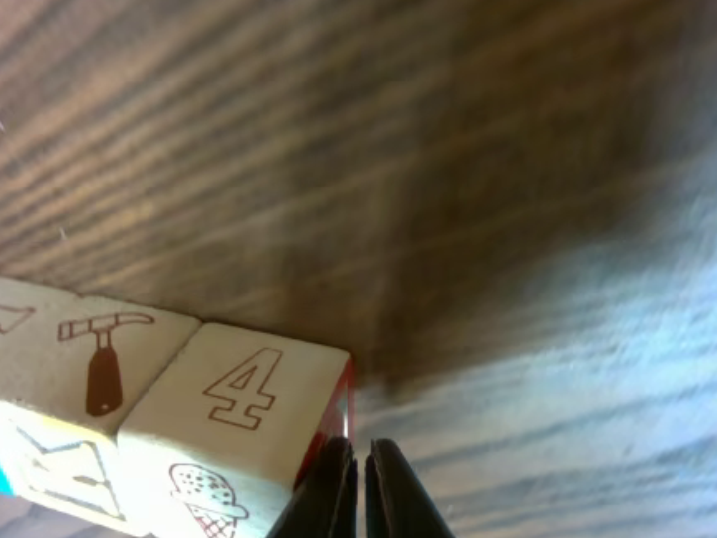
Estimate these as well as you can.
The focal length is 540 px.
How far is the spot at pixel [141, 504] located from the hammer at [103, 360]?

27 mm

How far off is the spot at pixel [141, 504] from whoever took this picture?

97 mm

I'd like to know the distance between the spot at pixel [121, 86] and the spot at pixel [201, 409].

54 mm

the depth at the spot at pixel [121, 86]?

85 mm

